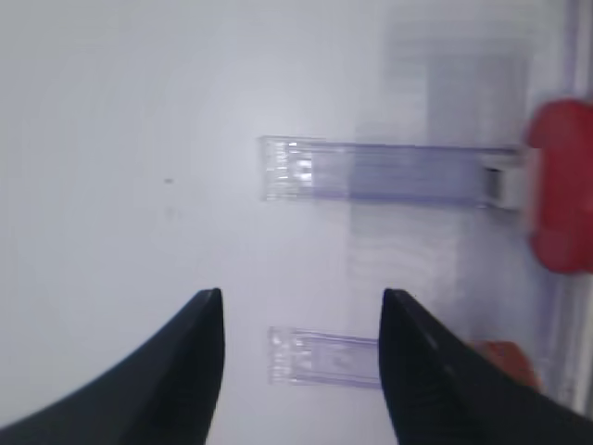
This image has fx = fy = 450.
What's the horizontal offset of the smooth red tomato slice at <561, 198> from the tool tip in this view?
Right 11 cm.
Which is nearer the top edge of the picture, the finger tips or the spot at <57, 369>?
The finger tips.
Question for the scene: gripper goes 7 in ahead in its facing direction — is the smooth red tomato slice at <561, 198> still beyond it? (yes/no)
No.
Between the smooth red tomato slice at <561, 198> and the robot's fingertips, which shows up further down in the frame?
The robot's fingertips.
